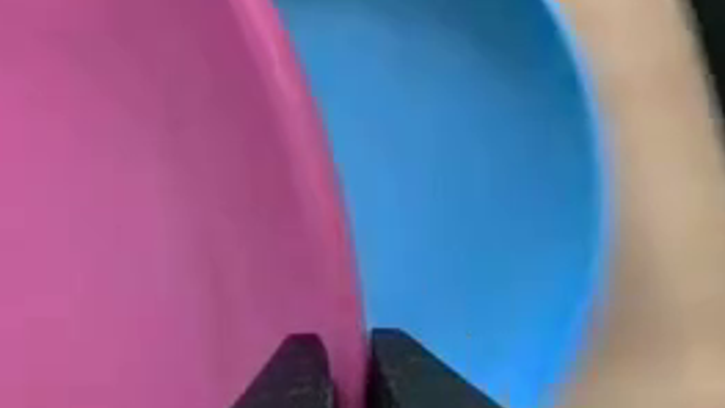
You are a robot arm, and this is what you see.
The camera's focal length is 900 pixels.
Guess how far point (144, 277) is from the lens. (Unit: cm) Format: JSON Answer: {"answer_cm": 12.9}
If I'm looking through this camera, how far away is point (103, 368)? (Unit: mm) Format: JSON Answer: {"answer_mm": 133}
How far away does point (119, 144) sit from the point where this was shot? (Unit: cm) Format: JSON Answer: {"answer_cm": 12.6}
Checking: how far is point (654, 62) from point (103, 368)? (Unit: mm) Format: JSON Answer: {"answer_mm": 315}
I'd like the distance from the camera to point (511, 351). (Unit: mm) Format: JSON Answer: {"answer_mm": 227}
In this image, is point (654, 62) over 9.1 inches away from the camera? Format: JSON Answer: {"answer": true}
